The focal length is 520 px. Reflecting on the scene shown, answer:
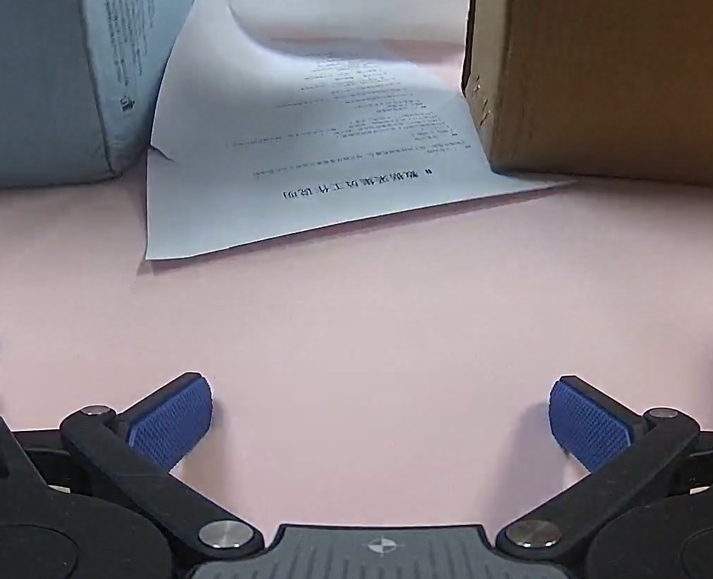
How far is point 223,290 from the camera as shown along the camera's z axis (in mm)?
210

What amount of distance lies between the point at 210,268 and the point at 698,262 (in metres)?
0.232

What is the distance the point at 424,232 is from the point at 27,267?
194 millimetres

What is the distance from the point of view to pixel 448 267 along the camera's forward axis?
0.218m

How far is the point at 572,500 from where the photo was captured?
6.5 cm

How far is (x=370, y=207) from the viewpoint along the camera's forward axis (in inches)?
9.59

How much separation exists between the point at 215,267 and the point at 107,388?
72 mm

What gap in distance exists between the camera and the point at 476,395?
0.561 feet

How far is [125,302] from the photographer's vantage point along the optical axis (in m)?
0.205

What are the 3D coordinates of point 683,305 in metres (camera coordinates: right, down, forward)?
(0.144, 0.009, 0.199)

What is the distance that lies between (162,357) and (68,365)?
0.040 meters

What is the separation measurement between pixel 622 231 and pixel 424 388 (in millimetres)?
138

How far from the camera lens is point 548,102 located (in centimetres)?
23.0

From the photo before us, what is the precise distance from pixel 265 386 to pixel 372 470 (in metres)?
0.047

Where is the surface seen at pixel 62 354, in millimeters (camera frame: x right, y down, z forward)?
(-117, 27, 183)

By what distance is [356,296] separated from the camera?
20.7 cm

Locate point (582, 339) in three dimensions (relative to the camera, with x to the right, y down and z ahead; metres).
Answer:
(0.086, 0.020, 0.188)

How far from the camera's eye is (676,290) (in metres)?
0.205
